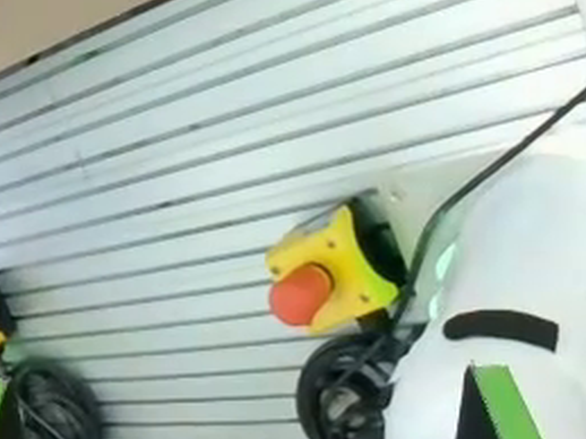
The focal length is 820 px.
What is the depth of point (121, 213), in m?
0.776
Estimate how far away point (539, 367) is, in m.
0.354
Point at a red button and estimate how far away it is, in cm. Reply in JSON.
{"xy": [297, 299], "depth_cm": 57.9}
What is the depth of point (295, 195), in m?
0.666
